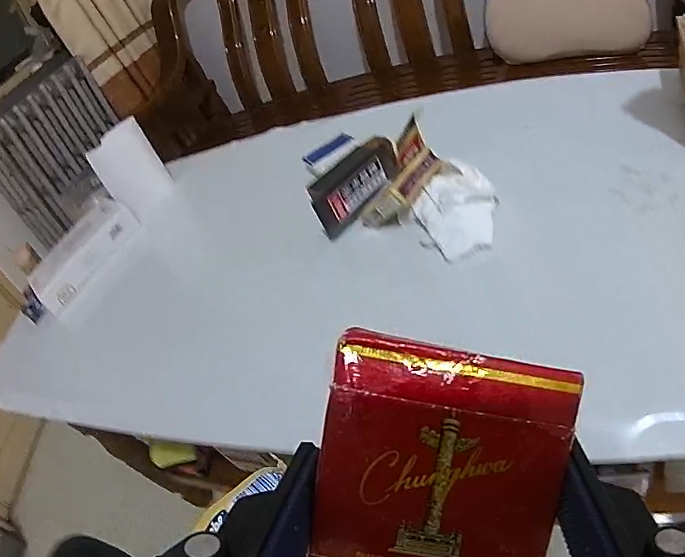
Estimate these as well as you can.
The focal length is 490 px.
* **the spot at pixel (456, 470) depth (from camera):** 96 mm.
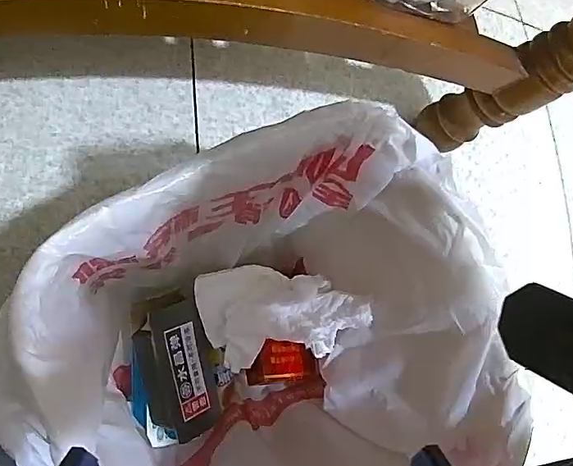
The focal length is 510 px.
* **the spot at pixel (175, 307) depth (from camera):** 343 mm.
